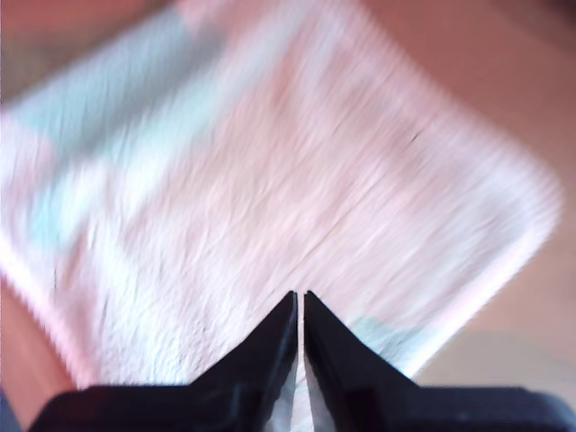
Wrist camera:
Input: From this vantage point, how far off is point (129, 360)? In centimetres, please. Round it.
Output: 20 cm
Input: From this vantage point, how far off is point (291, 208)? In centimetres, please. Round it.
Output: 22 cm
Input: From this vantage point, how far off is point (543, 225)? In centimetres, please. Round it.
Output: 22 cm
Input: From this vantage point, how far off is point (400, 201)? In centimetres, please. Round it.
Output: 22 cm
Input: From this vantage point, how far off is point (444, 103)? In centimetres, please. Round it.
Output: 25 cm
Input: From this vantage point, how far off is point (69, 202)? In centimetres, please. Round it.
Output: 24 cm
